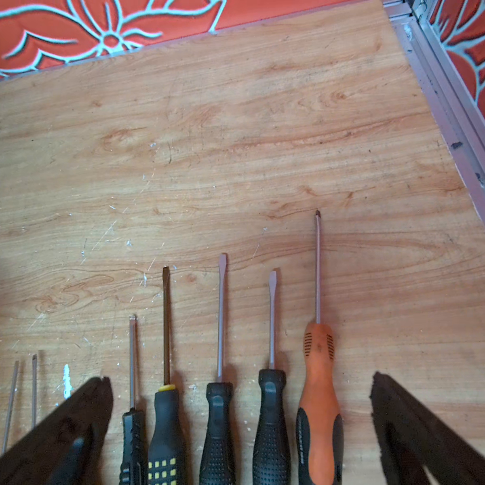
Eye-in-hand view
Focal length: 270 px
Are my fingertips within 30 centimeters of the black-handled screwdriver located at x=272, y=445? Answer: yes
